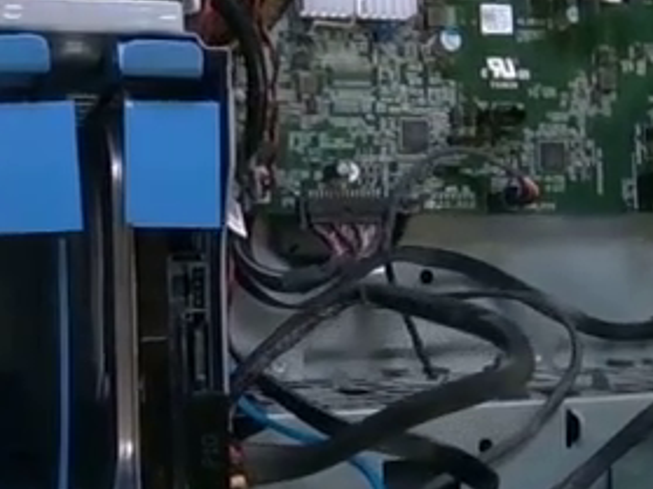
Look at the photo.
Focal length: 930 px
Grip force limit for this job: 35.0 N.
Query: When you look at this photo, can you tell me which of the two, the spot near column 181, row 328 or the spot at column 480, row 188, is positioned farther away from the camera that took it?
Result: The spot at column 480, row 188
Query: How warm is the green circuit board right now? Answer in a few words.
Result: Can't tell from a photo.
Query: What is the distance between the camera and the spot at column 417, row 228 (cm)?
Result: 37.0 cm
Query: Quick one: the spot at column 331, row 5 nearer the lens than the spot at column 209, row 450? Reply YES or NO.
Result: NO
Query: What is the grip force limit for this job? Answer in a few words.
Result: 35.0 N
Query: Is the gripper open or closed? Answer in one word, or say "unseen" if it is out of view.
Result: Unseen
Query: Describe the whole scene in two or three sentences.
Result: The photo looks into the inside of a piece of computer equipment. Bright blue plastic parts on dark holders are on the left, and a green circuit board fills the upper right. Thick black cables and a thin blue one run across a grey metal panel below the board.
